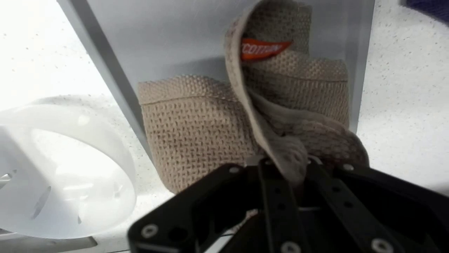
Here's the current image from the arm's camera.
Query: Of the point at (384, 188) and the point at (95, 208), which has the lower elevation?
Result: point at (95, 208)
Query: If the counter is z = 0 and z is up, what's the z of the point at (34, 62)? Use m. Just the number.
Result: 0.000
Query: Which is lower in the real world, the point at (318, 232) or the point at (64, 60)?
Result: point at (64, 60)
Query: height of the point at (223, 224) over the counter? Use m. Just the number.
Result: 0.227
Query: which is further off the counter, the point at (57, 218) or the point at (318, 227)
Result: point at (318, 227)
